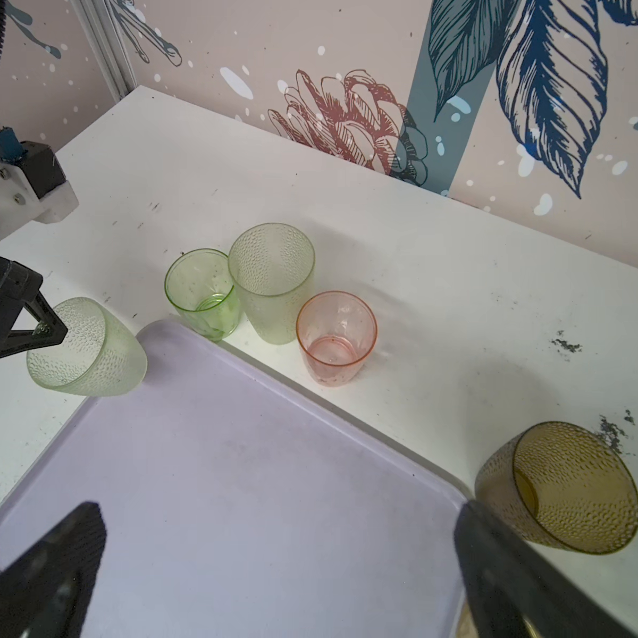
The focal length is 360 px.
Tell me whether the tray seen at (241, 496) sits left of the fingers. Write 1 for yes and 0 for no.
1
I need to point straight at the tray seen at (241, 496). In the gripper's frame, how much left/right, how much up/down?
3.4 cm to the left, 20.5 cm down
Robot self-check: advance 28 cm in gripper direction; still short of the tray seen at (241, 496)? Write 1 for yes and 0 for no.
0
